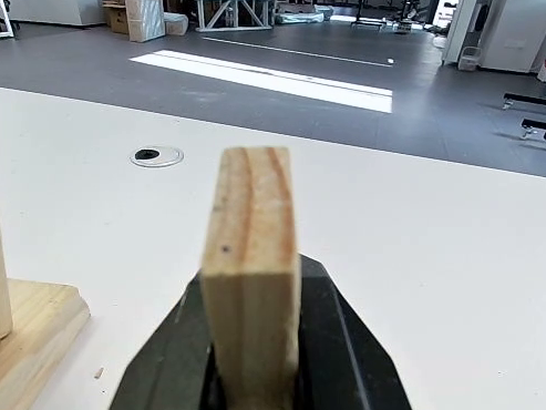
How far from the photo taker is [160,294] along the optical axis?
0.216 meters

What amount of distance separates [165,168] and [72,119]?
20.2 centimetres

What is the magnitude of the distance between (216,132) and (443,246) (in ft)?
1.007

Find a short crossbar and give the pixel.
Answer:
(251, 282)

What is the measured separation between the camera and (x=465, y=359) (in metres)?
0.196

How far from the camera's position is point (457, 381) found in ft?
0.603

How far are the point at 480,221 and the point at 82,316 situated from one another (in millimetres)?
335

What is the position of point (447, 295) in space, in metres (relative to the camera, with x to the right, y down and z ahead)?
(0.122, 0.064, 0.238)

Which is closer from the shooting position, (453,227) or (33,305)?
(33,305)

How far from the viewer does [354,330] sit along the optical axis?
6.3cm

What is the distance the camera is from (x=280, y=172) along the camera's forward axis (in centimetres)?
7.0

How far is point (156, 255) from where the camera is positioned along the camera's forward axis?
0.816 ft

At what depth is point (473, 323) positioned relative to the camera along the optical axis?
0.719 ft

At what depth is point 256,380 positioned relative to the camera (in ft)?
0.191

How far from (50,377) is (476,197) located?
0.388m

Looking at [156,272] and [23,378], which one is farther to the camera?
[156,272]

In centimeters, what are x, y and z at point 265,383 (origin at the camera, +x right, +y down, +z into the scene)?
(-0.1, 3.3, 5.9)

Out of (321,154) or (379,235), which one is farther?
(321,154)
